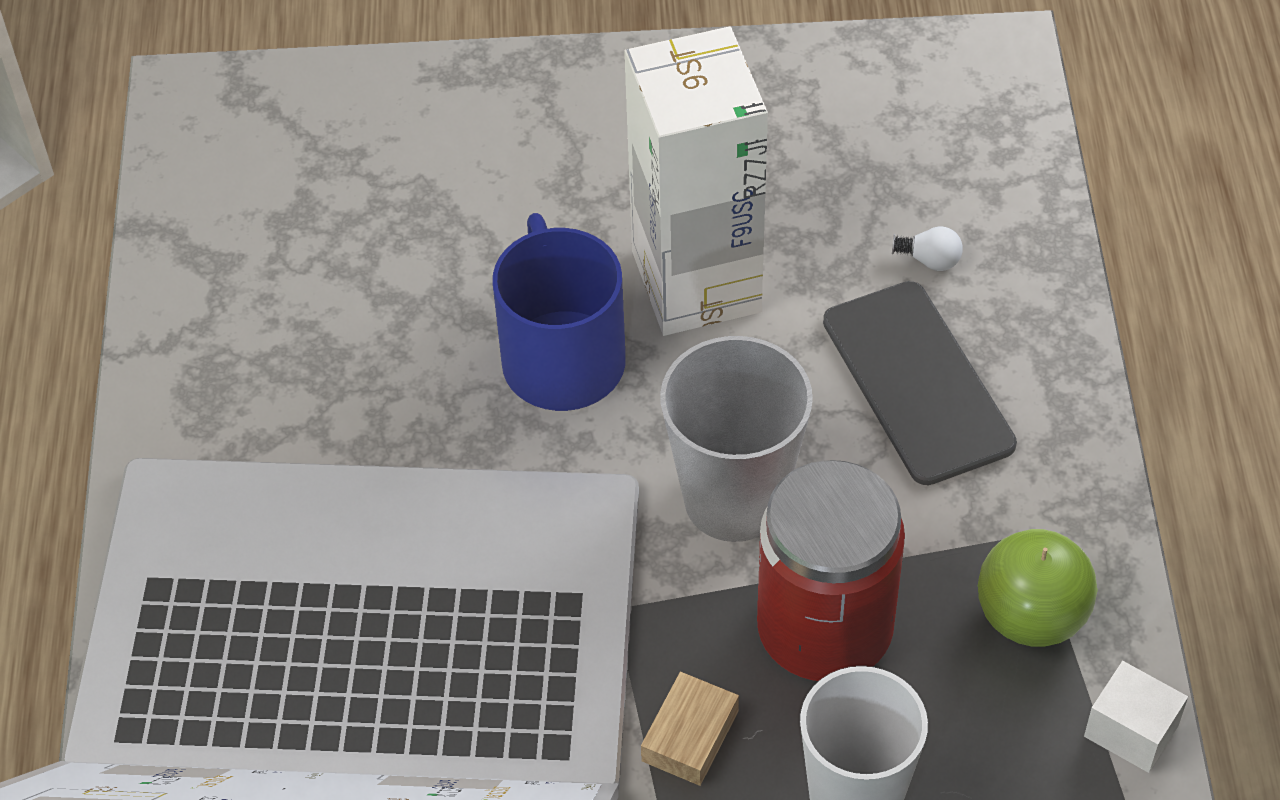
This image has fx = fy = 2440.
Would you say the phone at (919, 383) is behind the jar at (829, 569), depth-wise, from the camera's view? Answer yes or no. Yes.
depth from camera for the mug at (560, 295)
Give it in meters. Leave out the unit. 1.6
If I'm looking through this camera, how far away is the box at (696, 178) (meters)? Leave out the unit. 1.5
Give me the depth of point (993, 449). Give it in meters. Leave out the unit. 1.5
